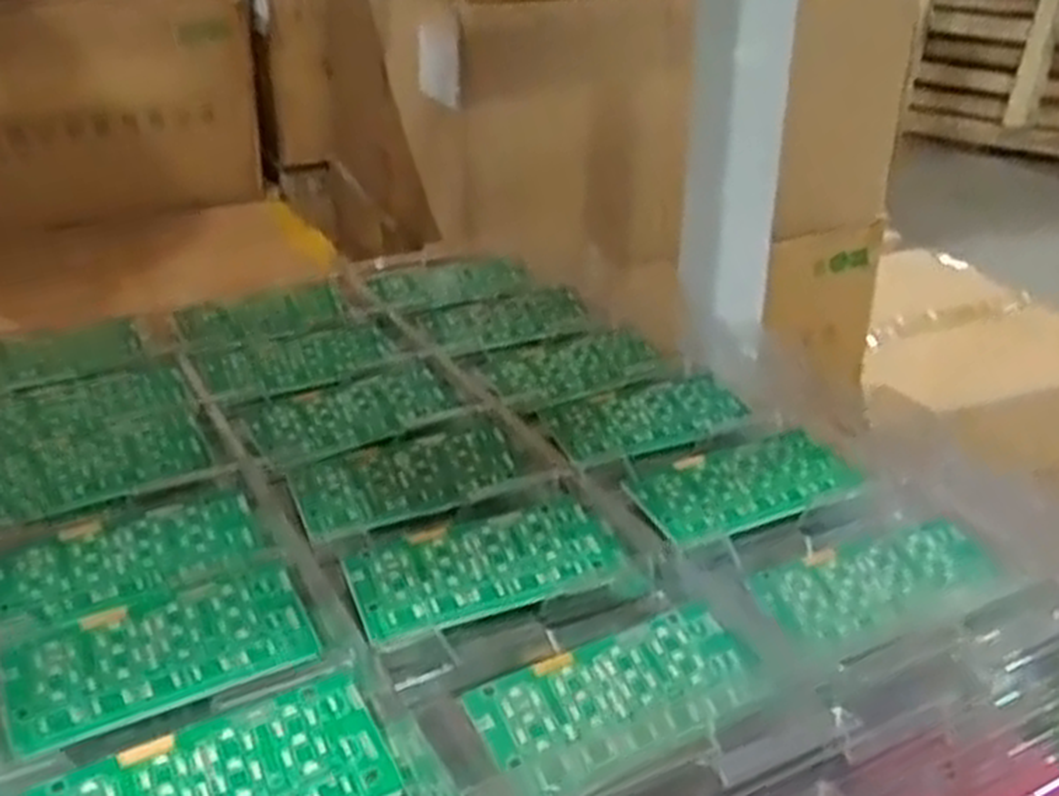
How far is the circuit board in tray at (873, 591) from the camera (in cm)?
40.5
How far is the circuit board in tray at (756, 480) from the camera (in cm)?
44.8
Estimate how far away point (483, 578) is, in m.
0.394
